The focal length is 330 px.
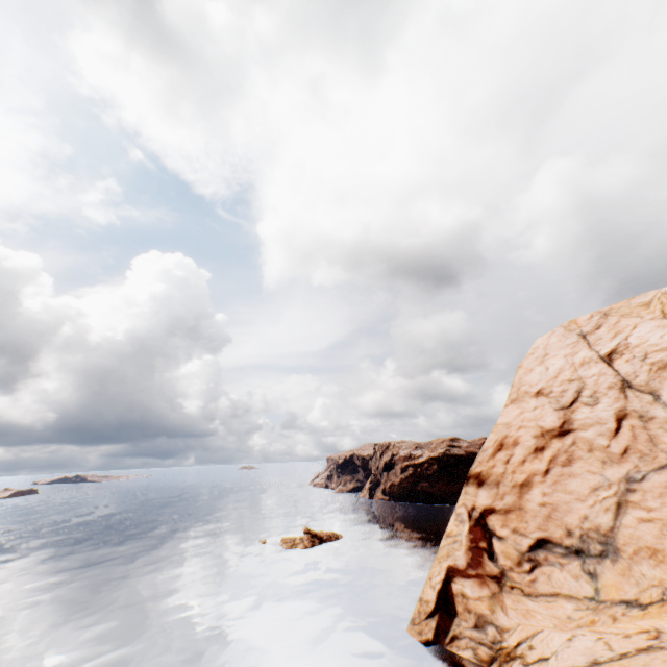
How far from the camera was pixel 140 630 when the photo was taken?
94.4 feet

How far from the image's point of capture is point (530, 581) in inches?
1100

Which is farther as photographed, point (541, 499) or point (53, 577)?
point (53, 577)

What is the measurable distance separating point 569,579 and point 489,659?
948cm

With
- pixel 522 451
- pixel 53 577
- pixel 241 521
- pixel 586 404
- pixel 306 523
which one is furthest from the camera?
pixel 241 521

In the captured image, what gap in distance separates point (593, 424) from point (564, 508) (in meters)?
8.00

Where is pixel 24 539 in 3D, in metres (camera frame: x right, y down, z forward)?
(-59.21, 39.44, 63.91)

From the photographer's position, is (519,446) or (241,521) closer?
(519,446)

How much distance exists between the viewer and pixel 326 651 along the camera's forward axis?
24531mm

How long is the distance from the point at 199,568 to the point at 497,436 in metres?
41.2

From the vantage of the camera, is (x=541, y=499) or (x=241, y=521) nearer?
(x=541, y=499)

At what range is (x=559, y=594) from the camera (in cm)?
2605

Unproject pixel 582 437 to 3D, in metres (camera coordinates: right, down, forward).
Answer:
(23.16, 9.66, 31.08)

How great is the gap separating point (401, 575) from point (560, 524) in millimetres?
18774

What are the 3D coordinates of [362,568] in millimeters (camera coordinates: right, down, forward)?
(3531, 28958, 41094)

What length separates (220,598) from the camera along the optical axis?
112ft

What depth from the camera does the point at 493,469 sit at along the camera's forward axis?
35.6 metres

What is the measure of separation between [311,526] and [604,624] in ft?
169

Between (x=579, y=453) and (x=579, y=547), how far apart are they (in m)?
7.67

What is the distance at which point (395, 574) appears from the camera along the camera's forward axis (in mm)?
38719

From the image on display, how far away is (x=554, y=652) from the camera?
18.5 metres

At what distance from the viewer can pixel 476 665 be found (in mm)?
22344

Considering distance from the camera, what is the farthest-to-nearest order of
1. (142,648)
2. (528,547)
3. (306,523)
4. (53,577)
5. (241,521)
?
(241,521) → (306,523) → (53,577) → (528,547) → (142,648)
